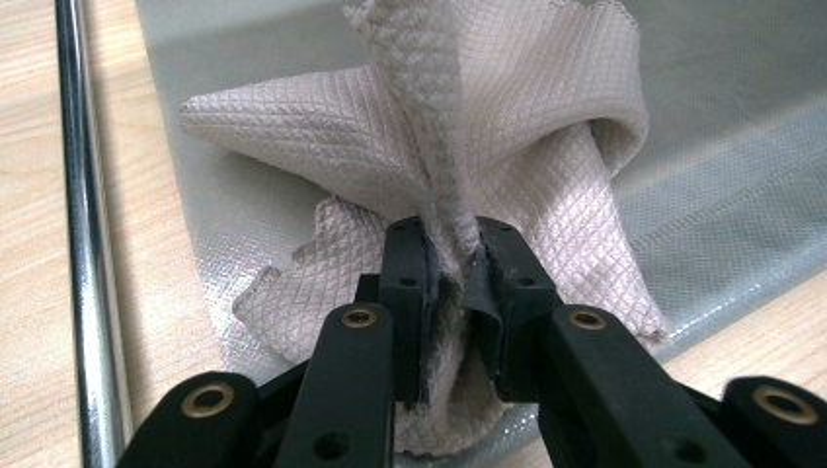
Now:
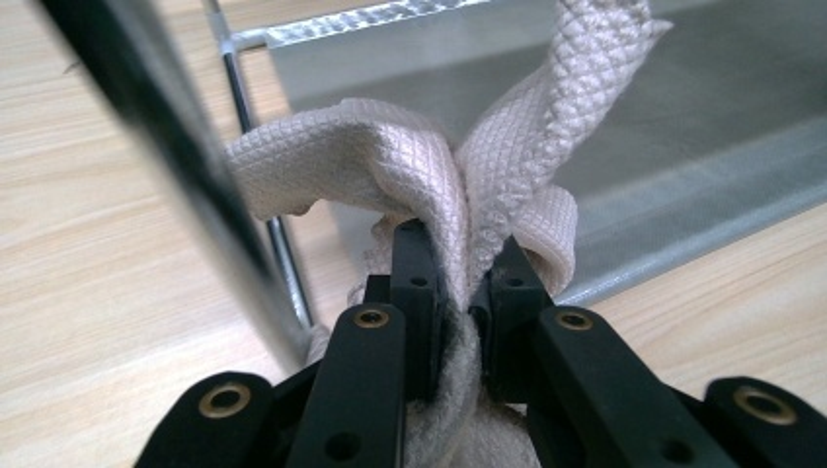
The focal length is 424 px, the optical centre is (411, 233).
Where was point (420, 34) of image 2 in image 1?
out of view
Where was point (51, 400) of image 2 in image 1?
out of view
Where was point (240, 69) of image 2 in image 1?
[76, 6]
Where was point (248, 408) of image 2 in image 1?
on the gripper
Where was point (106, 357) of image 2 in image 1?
out of view
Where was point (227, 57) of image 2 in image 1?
out of view
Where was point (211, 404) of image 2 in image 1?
on the gripper
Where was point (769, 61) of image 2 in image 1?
out of view
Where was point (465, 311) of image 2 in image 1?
moved
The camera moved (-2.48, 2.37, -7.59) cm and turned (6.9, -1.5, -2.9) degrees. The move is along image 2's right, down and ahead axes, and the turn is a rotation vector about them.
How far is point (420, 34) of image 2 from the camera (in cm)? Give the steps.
Match in image 1: out of view, so can't triangulate
Estimated depth ≈ 30.4 cm
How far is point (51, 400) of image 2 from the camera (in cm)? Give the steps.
Match in image 1: out of view, so can't triangulate
Estimated depth ≈ 14.4 cm
